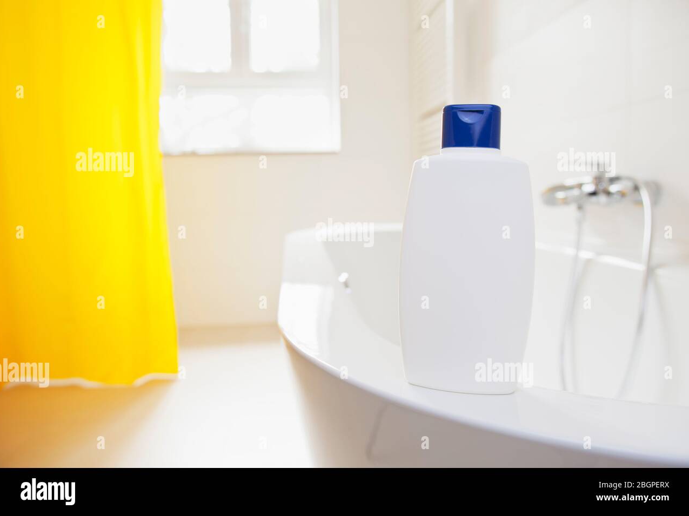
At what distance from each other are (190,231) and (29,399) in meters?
1.19

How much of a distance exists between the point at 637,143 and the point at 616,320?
1.34 ft

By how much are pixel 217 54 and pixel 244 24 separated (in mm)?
209

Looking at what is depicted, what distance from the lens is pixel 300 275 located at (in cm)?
100

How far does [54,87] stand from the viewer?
6.10ft

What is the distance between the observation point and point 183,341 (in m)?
2.68

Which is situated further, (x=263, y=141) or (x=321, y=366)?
(x=263, y=141)

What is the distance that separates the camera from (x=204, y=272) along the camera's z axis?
2903 millimetres

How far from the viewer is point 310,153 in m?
2.91

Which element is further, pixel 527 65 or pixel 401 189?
pixel 401 189

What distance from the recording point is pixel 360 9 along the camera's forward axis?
9.50ft

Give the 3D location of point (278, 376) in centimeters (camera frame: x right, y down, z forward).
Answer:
(-26, 46, 215)

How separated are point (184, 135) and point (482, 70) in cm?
159

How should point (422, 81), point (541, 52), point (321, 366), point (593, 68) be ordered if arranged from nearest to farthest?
point (321, 366) → point (593, 68) → point (541, 52) → point (422, 81)

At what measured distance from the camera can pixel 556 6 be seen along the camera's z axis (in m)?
1.55

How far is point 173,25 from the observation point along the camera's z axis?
2.88 metres

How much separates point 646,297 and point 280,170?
2.14 m

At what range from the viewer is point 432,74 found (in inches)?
98.7

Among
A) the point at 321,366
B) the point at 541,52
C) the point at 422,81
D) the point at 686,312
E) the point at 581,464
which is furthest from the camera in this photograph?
the point at 422,81

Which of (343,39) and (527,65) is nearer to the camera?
(527,65)

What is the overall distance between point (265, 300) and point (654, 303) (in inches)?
84.9

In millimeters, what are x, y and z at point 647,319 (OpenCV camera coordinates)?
(561, 115, 1028)

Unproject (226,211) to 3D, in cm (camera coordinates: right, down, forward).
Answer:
(-61, -24, 289)
